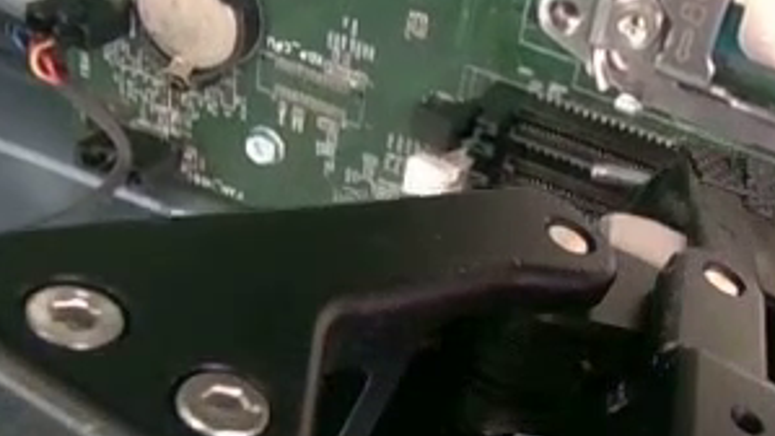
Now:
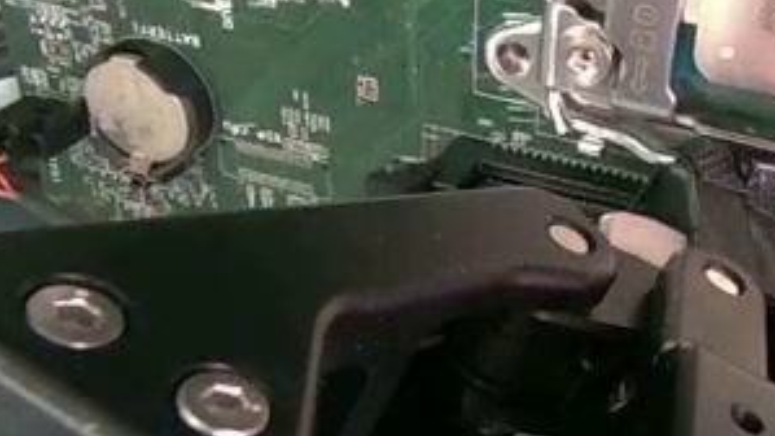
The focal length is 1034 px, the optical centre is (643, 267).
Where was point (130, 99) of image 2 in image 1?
[183, 4]
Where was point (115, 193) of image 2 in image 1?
[142, 94]
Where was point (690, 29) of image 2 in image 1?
[738, 10]
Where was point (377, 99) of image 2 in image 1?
[424, 36]
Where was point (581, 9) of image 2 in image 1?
out of view
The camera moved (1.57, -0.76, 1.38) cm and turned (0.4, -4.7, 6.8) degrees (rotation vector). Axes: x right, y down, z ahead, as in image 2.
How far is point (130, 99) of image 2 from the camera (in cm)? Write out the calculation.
Same point in image 1: (183, 4)
Lens distortion: small
Corrected for the turn = (183, 4) rotated by (-0.4, 4.7, -6.8) degrees = (256, 70)
Parallax in x = 256 - 130 = 126 px
Pixels from centre = 256 - 643 = -387 px
Depth = (focal length × move right - pixels from centre × move ahead) / parallax = (1034 × 1.57 - (-387) × 1.38) / 126 = (1623.38 - (-534.06)) / 126 = 2157.44 / 126 = 17.1 cm
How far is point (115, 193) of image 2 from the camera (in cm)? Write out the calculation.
Same point in image 1: (142, 94)
Lens distortion: small
Corrected for the turn = (142, 94) rotated by (-0.4, 4.7, -6.8) degrees = (228, 161)
Parallax in x = 228 - 115 = 113 px
Pixels from centre = 228 - 643 = -415 px
Depth = (focal length × move right - pixels from centre × move ahead) / parallax = (1034 × 1.57 - (-415) × 1.38) / 113 = (1623.38 - (-572.7)) / 113 = 2196.08 / 113 = 19.4 cm
